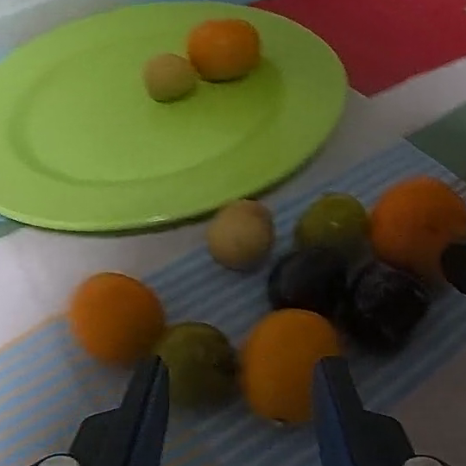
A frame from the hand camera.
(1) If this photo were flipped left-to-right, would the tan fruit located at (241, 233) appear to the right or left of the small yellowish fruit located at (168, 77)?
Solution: left
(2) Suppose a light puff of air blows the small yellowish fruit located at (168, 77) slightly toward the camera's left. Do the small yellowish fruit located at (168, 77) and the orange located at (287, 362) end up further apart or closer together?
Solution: further apart
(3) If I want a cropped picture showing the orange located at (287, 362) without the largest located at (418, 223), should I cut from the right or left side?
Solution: right
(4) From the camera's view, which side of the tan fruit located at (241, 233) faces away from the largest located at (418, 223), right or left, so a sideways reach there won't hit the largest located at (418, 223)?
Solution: left
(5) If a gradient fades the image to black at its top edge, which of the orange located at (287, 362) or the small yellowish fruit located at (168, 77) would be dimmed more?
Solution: the small yellowish fruit
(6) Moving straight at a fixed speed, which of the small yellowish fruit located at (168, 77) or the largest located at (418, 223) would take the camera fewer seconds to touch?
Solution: the largest
